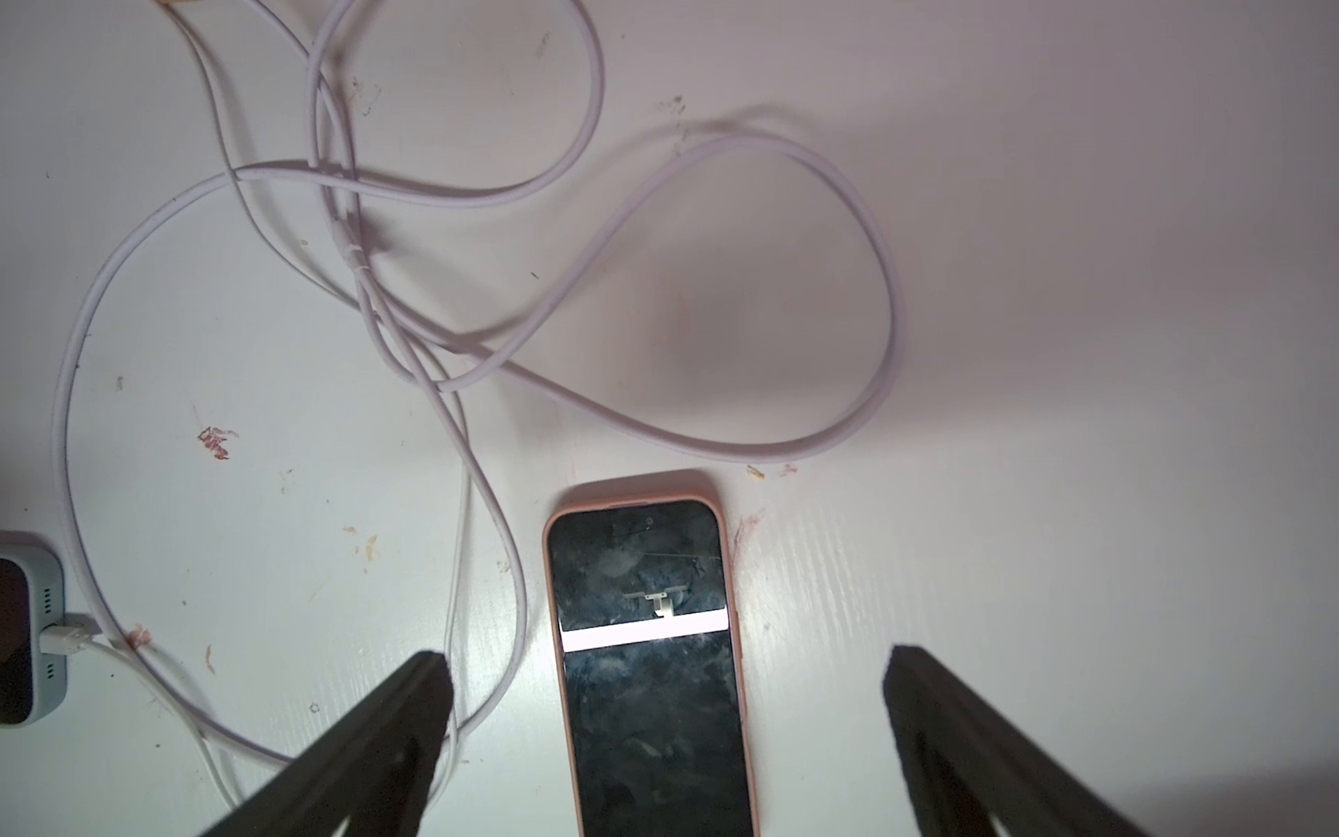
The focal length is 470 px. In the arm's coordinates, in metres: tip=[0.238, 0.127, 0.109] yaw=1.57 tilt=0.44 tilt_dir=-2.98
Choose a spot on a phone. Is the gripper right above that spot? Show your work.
Phone: pixel (634, 556)
Going straight down, the gripper lands at: (682, 542)
Gap right in the image: about -0.019 m
Gap up in the image: about -0.006 m
Image right, in the arm's axes = (cos(yaw), sin(yaw)) = (cos(1.57), sin(1.57)) = (0.001, 1.000)
Image up, in the arm's axes = (-sin(yaw), cos(yaw)) = (-1.000, 0.001)
Move = gap right * image right + gap up * image up = -0.019 * (0.001, 1.000) + (-0.006) * (-1.000, 0.001) = (0.006, -0.019) m
New position = tip + move = (0.238, 0.127) + (0.006, -0.019) = (0.244, 0.108) m
Distance to move = sqrt(0.006^2 + (-0.019)^2) = 0.01992 m
Lined up (within 0.02 m)? 0.01992 < 0.02, so yes
